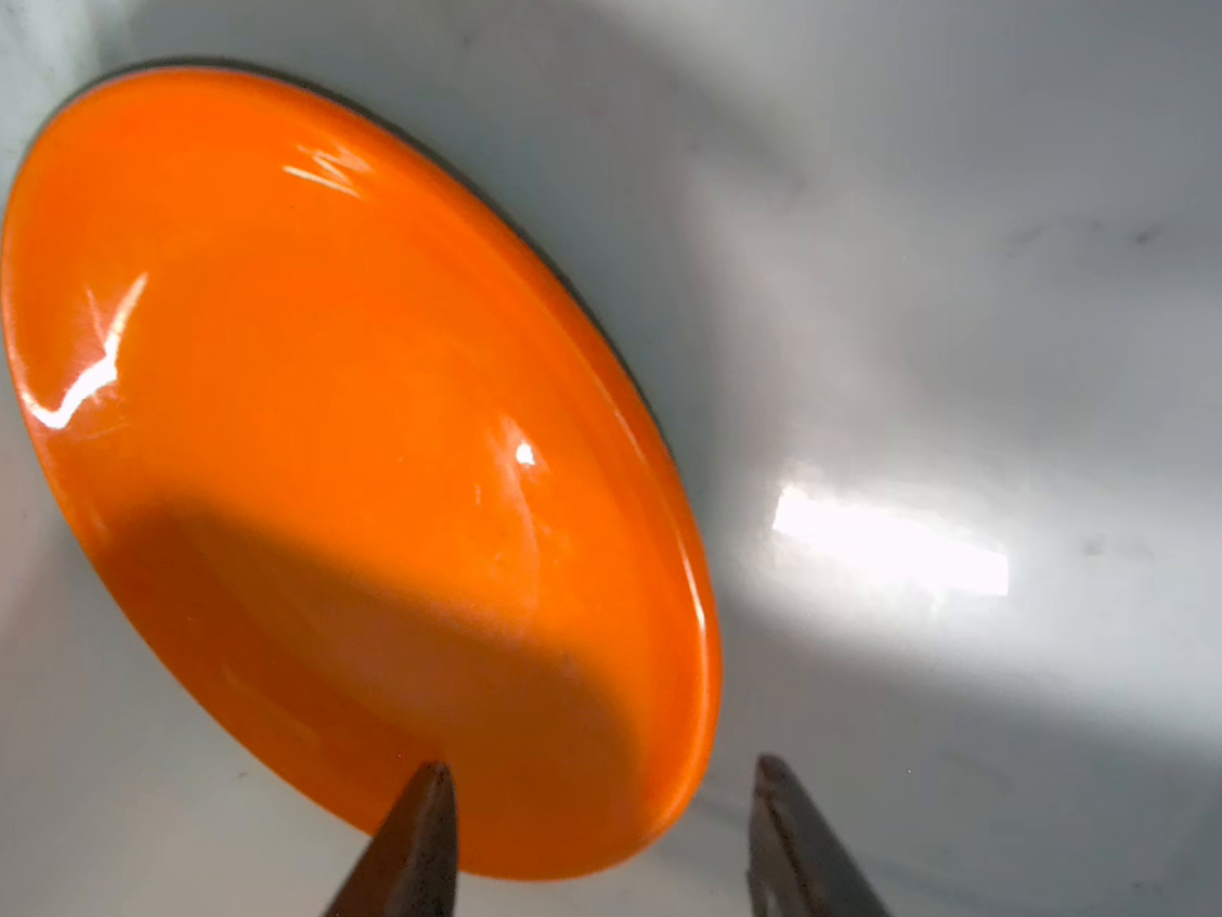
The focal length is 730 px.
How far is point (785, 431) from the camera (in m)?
0.110
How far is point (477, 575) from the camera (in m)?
0.132
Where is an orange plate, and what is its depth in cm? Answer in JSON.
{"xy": [360, 470], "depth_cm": 13.3}
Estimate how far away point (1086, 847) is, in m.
0.123
